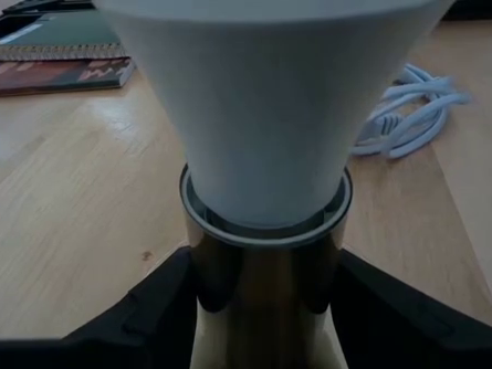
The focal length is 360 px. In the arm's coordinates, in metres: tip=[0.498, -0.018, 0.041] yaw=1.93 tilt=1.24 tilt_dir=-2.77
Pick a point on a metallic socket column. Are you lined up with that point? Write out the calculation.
Metallic socket column: pixel (264, 269)
Going straight down, the gripper lands at: (261, 341)
Error right in the picture ≈ -0.001 m
Error up in the picture ≈ -0.023 m, ignoring height (the point only appears above the landing spot because of the viewpoint)
Picture right, in the arm's axes = (cos(yaw), sin(yaw)) = (cos(1.93), sin(1.93)) = (-0.352, 0.936)
Picture up, in the arm's axes = (-sin(yaw), cos(yaw)) = (-0.936, -0.352)
Move = error right × picture right + error up × picture up = -0.001 × (-0.352, 0.936) + (-0.023) × (-0.936, -0.352) = (0.022, 0.007) m
Target = tip + move = (0.498, -0.018) + (0.022, 0.007) = (0.520, -0.011) m
Distance to move = √(0.022² + 0.007²) = 0.023 m
Lined up (within 0.02 m)? 0.023 ≥ 0.02, so no
